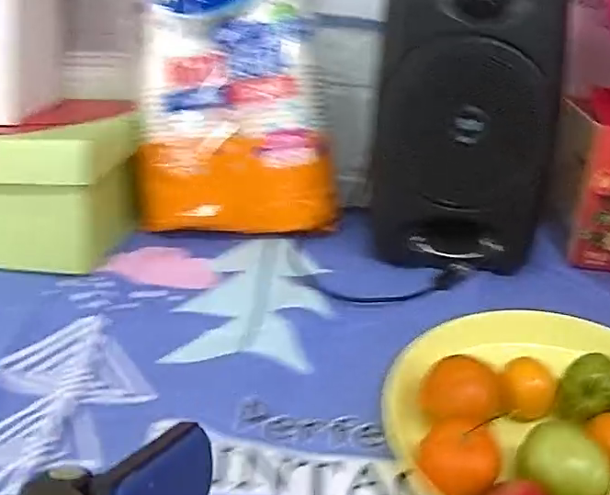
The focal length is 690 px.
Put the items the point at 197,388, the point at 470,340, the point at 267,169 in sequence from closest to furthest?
the point at 197,388 < the point at 470,340 < the point at 267,169

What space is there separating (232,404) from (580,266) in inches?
11.32

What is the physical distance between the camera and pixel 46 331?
387 mm

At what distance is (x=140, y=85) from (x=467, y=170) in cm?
24.4

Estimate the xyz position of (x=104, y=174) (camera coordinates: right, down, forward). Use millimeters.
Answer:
(-140, -50, 460)

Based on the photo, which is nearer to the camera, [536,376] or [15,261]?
[536,376]

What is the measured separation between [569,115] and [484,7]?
0.148 metres

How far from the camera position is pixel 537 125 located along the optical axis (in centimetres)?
42.9

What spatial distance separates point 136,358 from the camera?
14.94 inches

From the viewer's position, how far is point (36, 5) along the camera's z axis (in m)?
0.472

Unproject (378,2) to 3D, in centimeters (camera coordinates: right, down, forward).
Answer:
(5.5, -19.9, 52.8)

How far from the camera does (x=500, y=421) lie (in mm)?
338

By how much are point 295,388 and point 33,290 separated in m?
0.193

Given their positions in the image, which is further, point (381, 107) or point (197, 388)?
point (381, 107)

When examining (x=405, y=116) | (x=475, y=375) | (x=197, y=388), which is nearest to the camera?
(x=475, y=375)

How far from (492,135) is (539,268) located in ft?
0.373

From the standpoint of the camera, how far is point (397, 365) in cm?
35.2

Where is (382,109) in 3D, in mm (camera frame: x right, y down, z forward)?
(50, -91, 443)

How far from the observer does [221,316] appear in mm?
417

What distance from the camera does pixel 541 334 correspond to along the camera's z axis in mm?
396

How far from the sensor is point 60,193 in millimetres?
426

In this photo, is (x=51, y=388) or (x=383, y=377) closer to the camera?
(x=51, y=388)

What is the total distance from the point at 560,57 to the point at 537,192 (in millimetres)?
95
